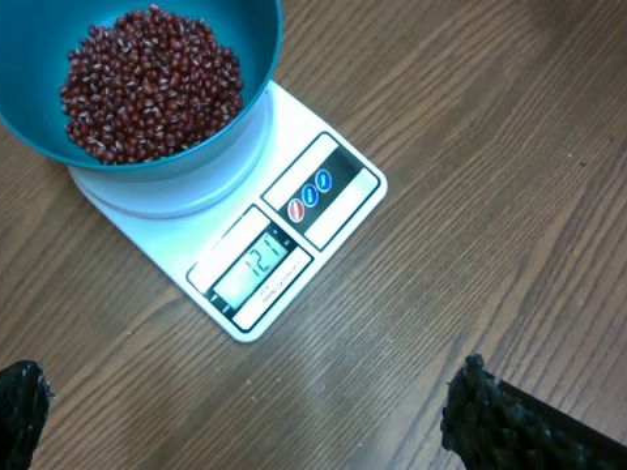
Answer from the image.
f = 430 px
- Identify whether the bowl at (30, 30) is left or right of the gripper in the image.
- left
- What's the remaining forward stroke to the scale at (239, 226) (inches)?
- about 7.3 in
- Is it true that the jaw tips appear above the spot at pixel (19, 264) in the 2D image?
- no
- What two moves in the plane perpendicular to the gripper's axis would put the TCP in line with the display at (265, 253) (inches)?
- right 0.3 in; down 2.4 in
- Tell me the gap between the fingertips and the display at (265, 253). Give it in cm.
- about 18.7 cm
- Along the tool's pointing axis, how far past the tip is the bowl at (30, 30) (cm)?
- about 21.8 cm
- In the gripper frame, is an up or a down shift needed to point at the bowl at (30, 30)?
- up
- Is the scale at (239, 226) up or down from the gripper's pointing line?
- down
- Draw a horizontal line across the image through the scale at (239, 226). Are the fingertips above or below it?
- below
